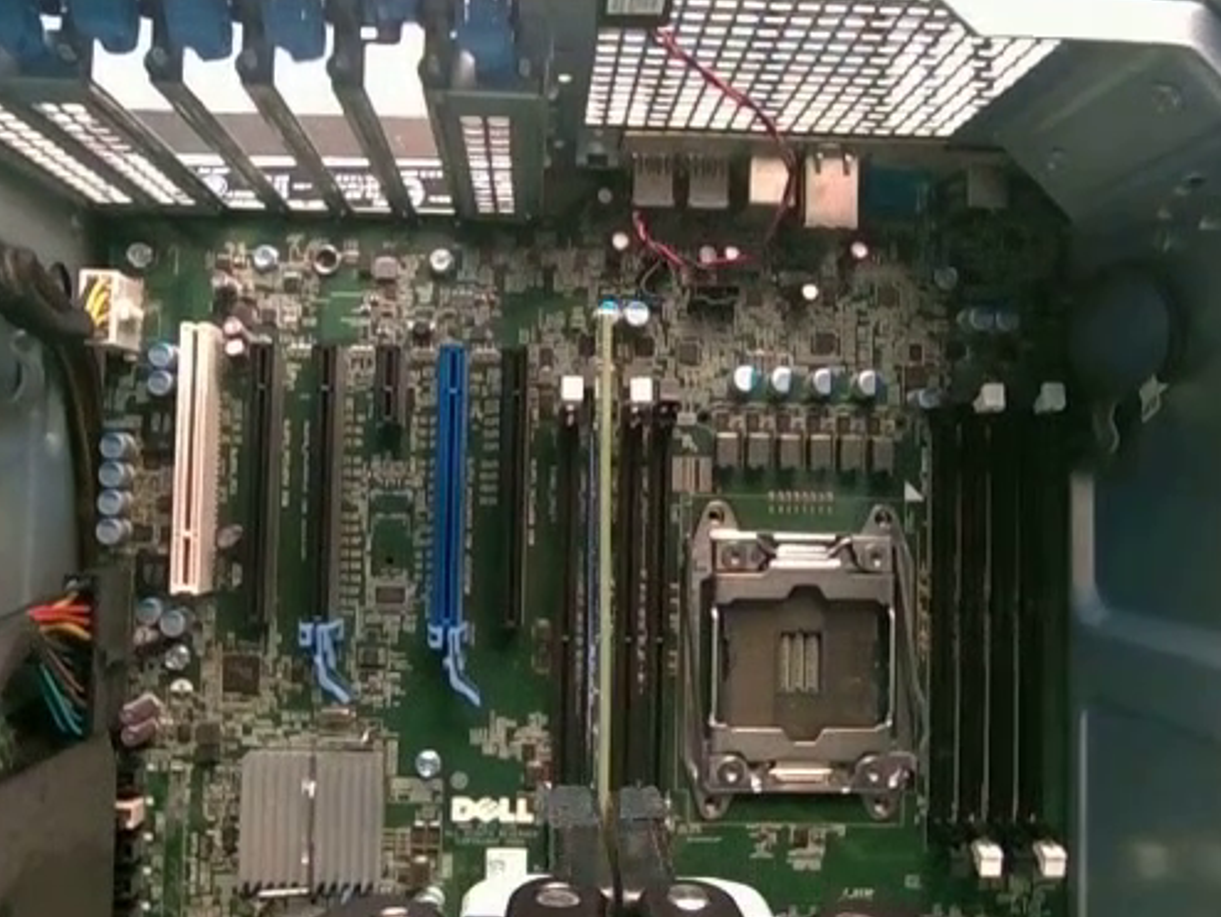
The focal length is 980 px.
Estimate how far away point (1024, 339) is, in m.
0.330
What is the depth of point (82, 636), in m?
0.291
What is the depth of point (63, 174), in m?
0.282
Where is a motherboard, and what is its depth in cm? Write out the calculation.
Pixel: (562, 557)
Opposite edges: (137, 570), (1059, 570)
Apparent size = 1059 - 137 = 922 px
True size ≈ 30.5 cm
Distance = focal length · true size / apparent size = 980 · 30.5 / 922 = 32.4 cm
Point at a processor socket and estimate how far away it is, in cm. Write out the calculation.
Pixel: (797, 678)
Opposite edges: (797, 793), (801, 534)
Apparent size = √((801 - 797)² + (793 - 534)²) = 259 px
True size ≈ 8.4 cm
Distance = focal length · true size / apparent size = 980 · 8.4 / 259 = 31.8 cm
